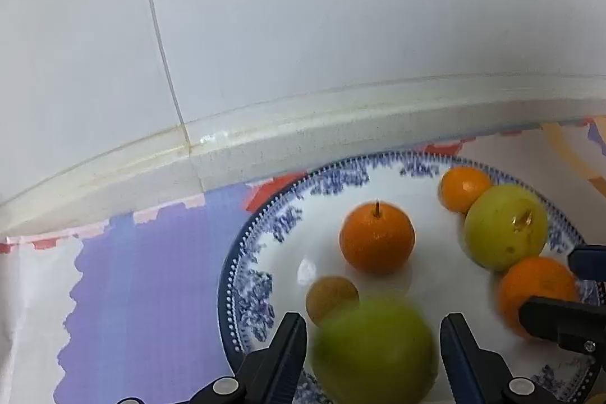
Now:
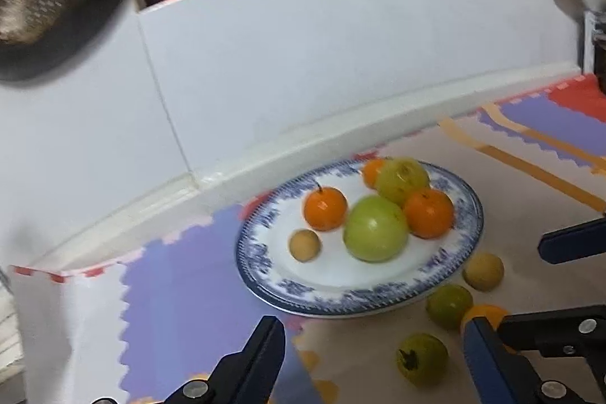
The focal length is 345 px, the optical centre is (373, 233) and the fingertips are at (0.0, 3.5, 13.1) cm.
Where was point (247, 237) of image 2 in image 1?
[245, 253]
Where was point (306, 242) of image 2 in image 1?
[335, 297]
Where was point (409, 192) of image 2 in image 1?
[522, 254]
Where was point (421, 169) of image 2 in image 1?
[541, 216]
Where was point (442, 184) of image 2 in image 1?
[556, 239]
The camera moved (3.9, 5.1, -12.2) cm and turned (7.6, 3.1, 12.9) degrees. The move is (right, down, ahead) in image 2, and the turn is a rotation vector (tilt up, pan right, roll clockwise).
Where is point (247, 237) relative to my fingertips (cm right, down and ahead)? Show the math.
Match in image 1: (245, 253)
Lens distortion: small
Without the rotation = (245, 253) rotated by (-7.6, -3.1, -12.9) degrees = (234, 332)
Shift in y = 332 − 237 = 95 px
Pixels from centre = 332 − 233 = 99 px
Depth = (focal length × move down − pixels from centre × move ahead) / shift = (345 × 5.1 − 99 × (-12.2)) / 95 = (1759.5 − (-1207.8)) / 95 = 2967.3 / 95 = 31.2 cm
Right of the camera ≈ -11.9 cm
Down from the camera ≈ 0.4 cm
From the fingertips = (right, down, depth) − fingertips = (-11.9, 0.4, 31.2) − (0.0, 3.5, 13.1) = (-11.9, -3.1, 18.1) cm
Would closing now pinch that exact spot? no
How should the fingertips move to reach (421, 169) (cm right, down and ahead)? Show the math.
Match in image 1: (541, 216)
Lens distortion: too large to triangulate
Depth by eye ≈ 30.2 cm
Right of the camera = (x − centre x) × depth / focal length = (421 − 373) × 30.2 / 345 = 4.2 cm
Down from the camera = (y − centre y) × depth / focal length = (169 − 233) × 30.2 / 345 = -5.6 cm
From the fingertips = (right, down, depth) − fingertips = (4.2, -5.6, 30.2) − (0.0, 3.5, 13.1) = (4.2, -9.1, 17.1) cm
Would closing now pinch that exact spot? no
